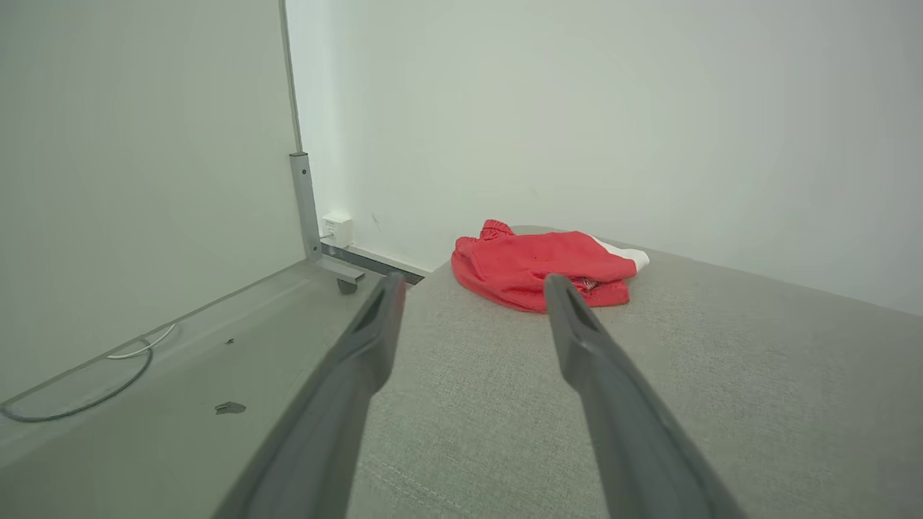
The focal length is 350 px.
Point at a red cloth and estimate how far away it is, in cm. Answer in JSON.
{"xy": [505, 262], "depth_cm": 40.4}
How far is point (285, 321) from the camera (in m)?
0.941
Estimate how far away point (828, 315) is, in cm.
36.7
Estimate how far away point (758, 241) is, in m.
0.614
